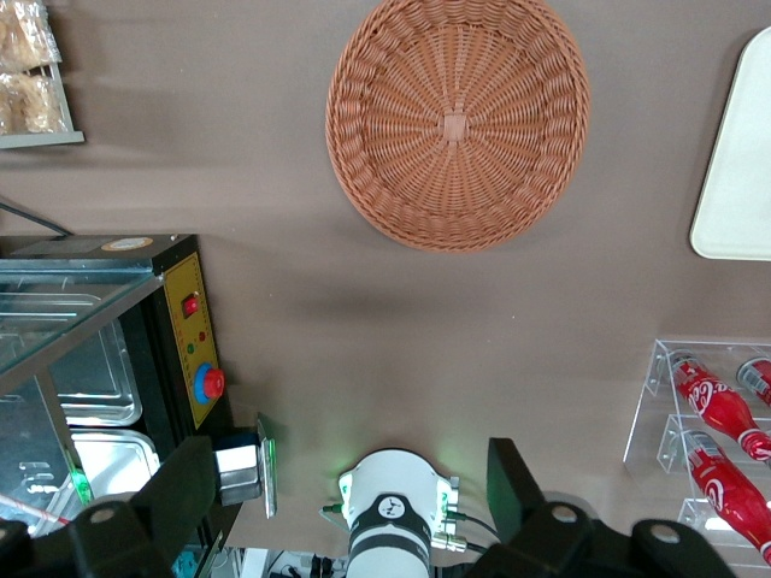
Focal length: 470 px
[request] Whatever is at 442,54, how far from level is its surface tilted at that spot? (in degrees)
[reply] 3
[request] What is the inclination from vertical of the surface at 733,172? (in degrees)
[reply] 89
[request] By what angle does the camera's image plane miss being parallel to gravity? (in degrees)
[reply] 68
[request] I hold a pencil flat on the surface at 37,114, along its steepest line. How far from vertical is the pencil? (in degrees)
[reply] 81
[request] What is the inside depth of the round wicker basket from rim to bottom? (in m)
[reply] 0.045
